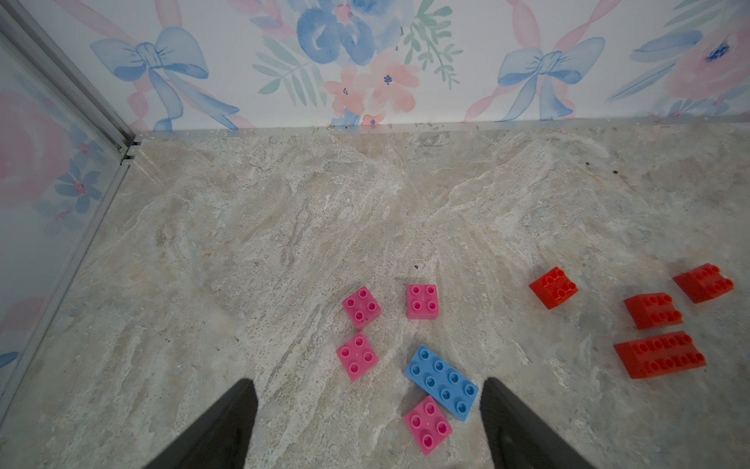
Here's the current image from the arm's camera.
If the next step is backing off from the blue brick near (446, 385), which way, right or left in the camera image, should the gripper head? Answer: left
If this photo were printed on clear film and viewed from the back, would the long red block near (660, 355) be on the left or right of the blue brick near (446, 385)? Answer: left
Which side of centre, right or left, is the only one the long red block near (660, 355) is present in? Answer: right
